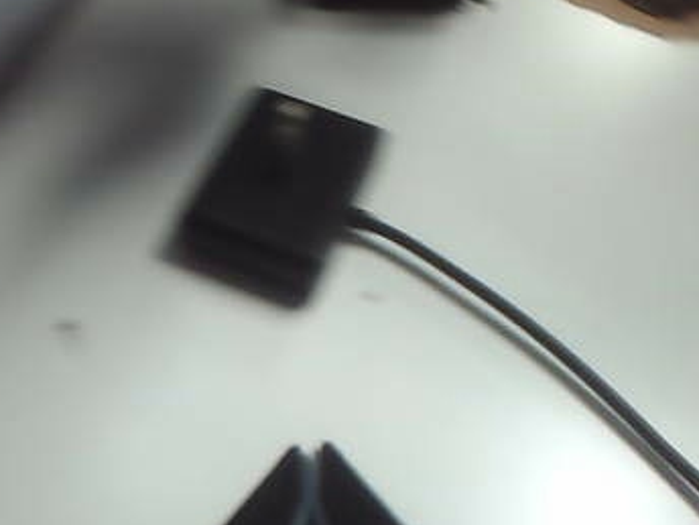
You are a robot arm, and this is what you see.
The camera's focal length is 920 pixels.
Q1. Which is farther out, the spot at pixel (255, 245) or the spot at pixel (653, 149)?
A1. the spot at pixel (653, 149)

Q2. From where this photo was taken, how far away is the spot at pixel (393, 420) in inches?
A2. 11.1 inches

Q3. Which is closer to where the photo was taken from, the spot at pixel (439, 446) or the spot at pixel (90, 86)?
A3. the spot at pixel (439, 446)

Q4. Give me the depth of the spot at pixel (586, 336). (in inches)
A4. 12.0 inches

Q5. How far away from the viewer does the spot at pixel (549, 422) sit in inches?
A5. 11.2 inches

Q6. In three-dimensional space, how far apart are the spot at pixel (255, 245) and the spot at pixel (90, 86) in inches?
A6. 4.3 inches

Q7. need distance the spot at pixel (653, 149) to the spot at pixel (393, 420)
(in inches)
A7. 6.1 inches

